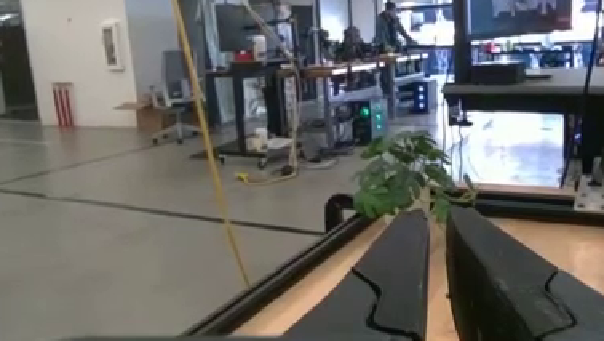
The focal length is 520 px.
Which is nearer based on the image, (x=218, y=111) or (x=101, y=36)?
(x=218, y=111)

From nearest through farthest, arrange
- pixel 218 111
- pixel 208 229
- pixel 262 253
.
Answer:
1. pixel 262 253
2. pixel 208 229
3. pixel 218 111

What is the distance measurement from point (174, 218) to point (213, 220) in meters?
0.282

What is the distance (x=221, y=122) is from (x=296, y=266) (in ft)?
16.600

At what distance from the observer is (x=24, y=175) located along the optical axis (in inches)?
196.40

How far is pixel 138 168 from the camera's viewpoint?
5.022 m

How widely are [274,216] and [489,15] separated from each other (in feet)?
7.831

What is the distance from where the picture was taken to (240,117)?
5.065 meters

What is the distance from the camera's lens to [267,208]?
360.1 cm

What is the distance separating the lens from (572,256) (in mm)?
617

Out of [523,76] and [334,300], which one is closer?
[334,300]

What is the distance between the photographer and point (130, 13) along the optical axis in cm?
598.0

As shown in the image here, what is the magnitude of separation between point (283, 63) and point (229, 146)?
989 millimetres

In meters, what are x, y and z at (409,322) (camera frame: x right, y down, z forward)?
(0.013, 0.018, 0.062)

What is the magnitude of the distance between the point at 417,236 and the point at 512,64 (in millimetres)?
1303

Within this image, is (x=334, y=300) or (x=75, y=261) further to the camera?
(x=75, y=261)

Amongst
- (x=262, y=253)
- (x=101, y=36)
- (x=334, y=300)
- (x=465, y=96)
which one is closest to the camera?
(x=334, y=300)

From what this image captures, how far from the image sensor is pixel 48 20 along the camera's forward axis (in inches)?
247.81

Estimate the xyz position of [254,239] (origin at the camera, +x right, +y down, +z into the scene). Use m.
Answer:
(-0.258, 0.392, 3.110)

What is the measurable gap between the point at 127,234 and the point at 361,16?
133.60 inches

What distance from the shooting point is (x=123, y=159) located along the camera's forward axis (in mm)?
5441

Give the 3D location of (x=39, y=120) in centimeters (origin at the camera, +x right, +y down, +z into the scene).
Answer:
(-309.5, -61.0, 666.7)

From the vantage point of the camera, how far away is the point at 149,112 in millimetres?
6206
